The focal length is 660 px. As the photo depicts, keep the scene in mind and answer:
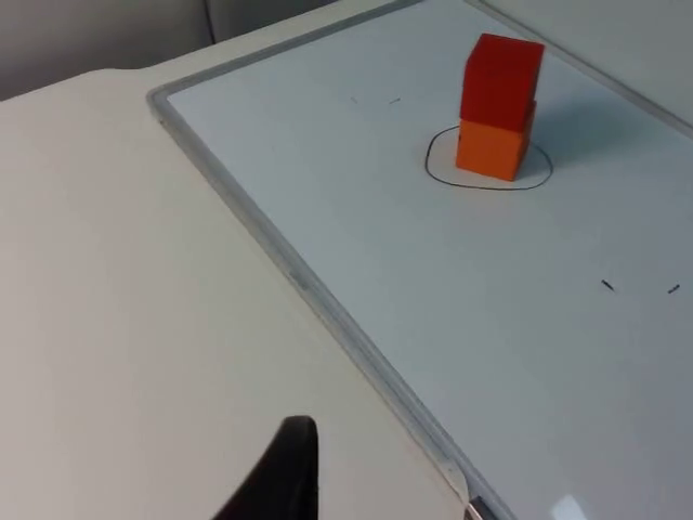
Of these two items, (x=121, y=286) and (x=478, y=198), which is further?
(x=478, y=198)

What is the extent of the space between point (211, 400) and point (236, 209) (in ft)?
0.59

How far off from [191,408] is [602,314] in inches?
11.40

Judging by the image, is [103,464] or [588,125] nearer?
[103,464]

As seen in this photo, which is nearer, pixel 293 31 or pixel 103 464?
pixel 103 464

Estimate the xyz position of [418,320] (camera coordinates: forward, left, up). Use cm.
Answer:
(47.3, -4.9, -3.4)

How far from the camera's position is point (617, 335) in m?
0.46

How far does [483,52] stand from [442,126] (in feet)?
0.37

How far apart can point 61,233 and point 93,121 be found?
15.0 cm

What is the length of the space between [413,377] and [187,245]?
215 millimetres

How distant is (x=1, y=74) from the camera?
0.71 metres

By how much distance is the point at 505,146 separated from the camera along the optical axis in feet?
1.76

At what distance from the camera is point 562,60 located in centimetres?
68.4

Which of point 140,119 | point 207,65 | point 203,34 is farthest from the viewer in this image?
point 203,34

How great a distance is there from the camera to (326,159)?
0.59m

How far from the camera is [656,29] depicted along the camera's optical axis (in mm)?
725

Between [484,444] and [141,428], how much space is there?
217 mm

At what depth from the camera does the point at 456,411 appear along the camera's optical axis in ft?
1.40

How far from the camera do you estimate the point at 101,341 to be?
1.553ft

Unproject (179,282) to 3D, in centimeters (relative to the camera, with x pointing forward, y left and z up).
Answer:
(50.7, 13.0, -0.8)

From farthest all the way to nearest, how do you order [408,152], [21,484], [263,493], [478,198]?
[408,152]
[478,198]
[21,484]
[263,493]

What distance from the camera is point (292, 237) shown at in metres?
0.53

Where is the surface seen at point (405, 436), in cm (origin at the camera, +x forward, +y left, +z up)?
(41.7, -3.5, -10.3)
